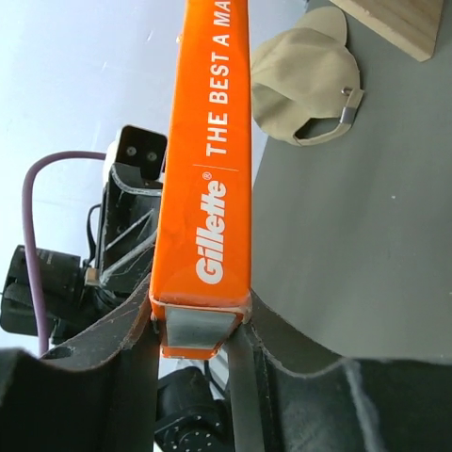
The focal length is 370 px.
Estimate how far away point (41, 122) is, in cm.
62.2
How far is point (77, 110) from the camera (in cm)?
64.0
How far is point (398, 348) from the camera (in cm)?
33.0
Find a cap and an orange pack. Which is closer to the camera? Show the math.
Cap: pixel (305, 71), depth ≈ 47.4 cm
Orange pack: pixel (201, 272), depth ≈ 8.7 cm
Compare the depths: 8.7 < 47.4
Closer to the camera: orange pack
